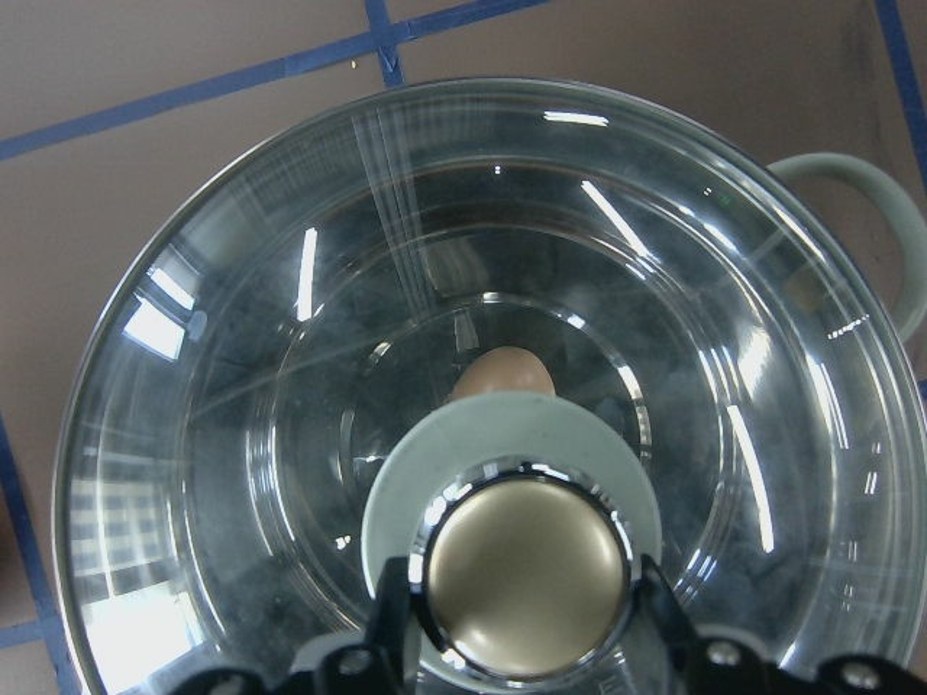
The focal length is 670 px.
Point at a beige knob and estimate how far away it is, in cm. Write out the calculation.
Pixel: (523, 576)
Edges: (431, 610), (622, 542)
Size in pixels = √((622 − 431)² + (610 − 542)²) = 203 px
Actual size ≈ 4.2 cm
Distance from the camera = focal length × actual size / size in pixels = 670 × 4.2 / 203 = 13.9 cm
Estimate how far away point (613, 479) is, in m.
0.16
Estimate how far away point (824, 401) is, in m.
0.20
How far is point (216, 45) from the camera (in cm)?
33.0
